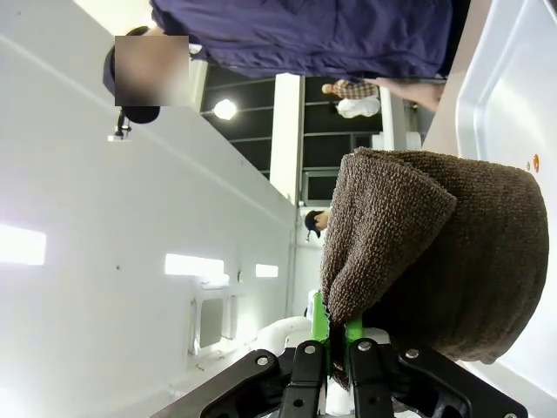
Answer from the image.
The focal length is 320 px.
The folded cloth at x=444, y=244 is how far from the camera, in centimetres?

11.3

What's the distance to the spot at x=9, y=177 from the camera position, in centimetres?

123.8

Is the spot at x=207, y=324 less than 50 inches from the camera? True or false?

false

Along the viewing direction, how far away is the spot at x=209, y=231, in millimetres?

3140

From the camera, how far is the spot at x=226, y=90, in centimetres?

547.7

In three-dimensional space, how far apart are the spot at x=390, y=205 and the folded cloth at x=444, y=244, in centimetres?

3.1

